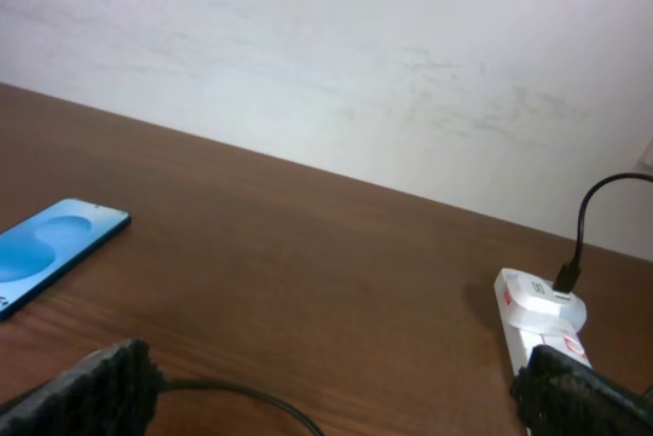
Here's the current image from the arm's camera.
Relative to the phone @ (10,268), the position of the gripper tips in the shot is lower.
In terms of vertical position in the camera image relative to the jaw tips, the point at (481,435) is further down.
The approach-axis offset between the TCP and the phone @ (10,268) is 18.9 cm.
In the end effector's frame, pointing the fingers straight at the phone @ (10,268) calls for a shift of 26.3 cm to the left and 9.3 cm down.
